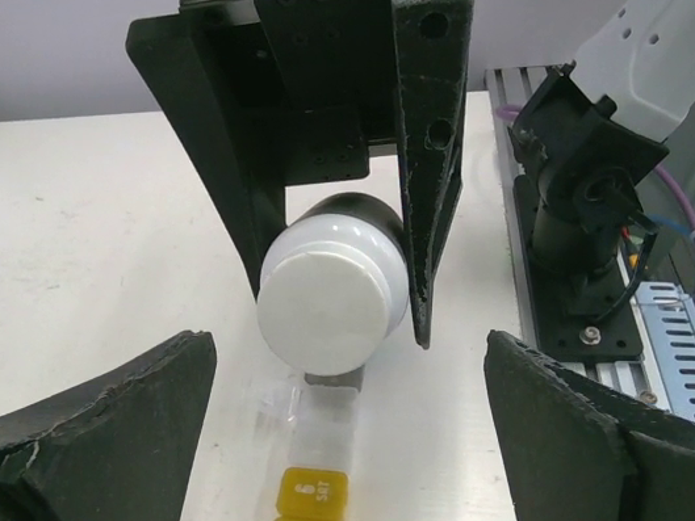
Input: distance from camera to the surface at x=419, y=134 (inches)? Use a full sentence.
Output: From the viewpoint of this photo, the surface at x=419, y=134 is 6.4 in away.
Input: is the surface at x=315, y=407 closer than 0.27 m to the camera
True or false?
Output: False
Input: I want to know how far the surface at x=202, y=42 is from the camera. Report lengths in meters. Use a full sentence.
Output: The surface at x=202, y=42 appears at a camera distance of 0.158 m.
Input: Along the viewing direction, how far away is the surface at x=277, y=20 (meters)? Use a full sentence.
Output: Along the camera's viewing axis, the surface at x=277, y=20 is 0.155 m out.
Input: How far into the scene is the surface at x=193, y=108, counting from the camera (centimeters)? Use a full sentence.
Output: From the viewpoint of this photo, the surface at x=193, y=108 is 16.2 cm away.
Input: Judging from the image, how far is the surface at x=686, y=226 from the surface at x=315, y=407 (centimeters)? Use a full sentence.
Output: The distance separating the surface at x=686, y=226 and the surface at x=315, y=407 is roughly 33.9 cm.
